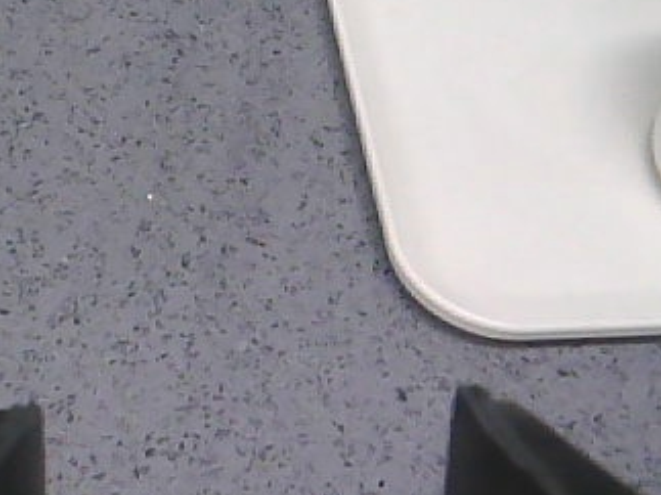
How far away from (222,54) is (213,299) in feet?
0.346

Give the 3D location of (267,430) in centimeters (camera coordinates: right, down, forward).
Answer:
(-1.7, 5.0, 27.3)

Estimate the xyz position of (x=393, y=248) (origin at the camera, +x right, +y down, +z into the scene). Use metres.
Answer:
(0.019, 0.000, 0.302)

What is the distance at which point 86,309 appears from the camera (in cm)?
28.5

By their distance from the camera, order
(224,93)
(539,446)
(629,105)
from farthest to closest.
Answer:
(629,105), (224,93), (539,446)

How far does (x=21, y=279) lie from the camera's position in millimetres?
287

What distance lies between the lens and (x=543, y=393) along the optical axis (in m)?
0.297

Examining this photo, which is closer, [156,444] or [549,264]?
[156,444]

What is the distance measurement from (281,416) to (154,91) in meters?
0.128

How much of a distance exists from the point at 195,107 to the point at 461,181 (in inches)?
3.67

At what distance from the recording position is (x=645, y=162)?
0.360 metres

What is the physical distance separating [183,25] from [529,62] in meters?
0.129

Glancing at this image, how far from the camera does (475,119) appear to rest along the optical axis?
35.8 cm

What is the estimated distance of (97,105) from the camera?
33.2 cm

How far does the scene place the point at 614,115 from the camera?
1.217 ft

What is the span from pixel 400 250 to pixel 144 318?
78 mm

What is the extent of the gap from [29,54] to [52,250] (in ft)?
0.279

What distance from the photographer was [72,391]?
0.269 m

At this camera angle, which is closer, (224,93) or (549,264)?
(549,264)

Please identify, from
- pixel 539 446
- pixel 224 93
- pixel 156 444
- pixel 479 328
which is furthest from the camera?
pixel 224 93

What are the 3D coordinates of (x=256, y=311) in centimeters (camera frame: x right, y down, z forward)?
(-2.2, 1.9, 29.5)

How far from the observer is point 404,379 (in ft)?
0.953

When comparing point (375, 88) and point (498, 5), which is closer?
point (375, 88)
